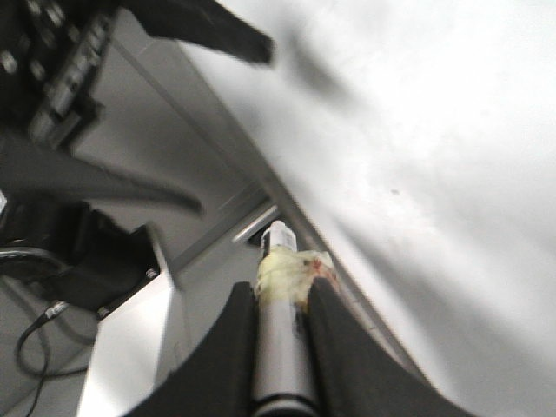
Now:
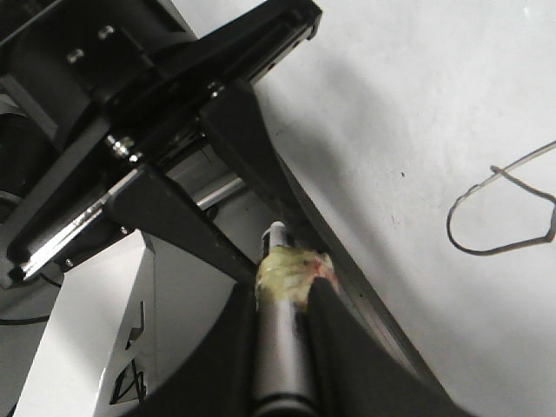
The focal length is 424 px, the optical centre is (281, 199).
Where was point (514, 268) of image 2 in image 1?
[525, 290]
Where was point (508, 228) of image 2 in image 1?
[511, 244]
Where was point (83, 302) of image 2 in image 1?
[119, 349]
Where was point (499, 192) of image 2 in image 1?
[494, 203]
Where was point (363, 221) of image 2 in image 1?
[365, 246]
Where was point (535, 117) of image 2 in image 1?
[519, 113]
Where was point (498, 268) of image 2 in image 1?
[507, 290]
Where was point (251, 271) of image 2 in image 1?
moved
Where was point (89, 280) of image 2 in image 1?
[123, 326]
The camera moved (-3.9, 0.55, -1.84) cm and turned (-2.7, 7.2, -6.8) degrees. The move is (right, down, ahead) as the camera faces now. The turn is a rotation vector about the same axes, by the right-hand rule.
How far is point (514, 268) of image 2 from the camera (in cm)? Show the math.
Match in image 1: (525, 290)
Lens distortion: small
With the camera's turn undone = (525, 290) rotated by (2.7, -7.2, 6.8) degrees = (446, 288)
Shift in x = 446 − 514 = -68 px
Pixels from centre = 446 − 281 = 165 px
Depth = (focal length × move right − pixels from centre × move ahead) / shift = (424 × (-3.9) − 165 × (-1.84)) / (-68) = (-1653.6 − (-303.6)) / (-68) = -1350 / (-68) = 19.9 cm
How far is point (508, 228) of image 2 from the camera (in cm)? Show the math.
Match in image 1: (511, 244)
Lens distortion: small
With the camera's turn undone = (511, 244) rotated by (2.7, -7.2, 6.8) degrees = (440, 244)
Shift in x = 440 − 508 = -68 px
Pixels from centre = 440 − 281 = 159 px
Depth = (focal length × move right − pixels from centre × move ahead) / shift = (424 × (-3.9) − 159 × (-1.84)) / (-68) = (-1653.6 − (-292.56)) / (-68) = -1361.04 / (-68) = 20.0 cm
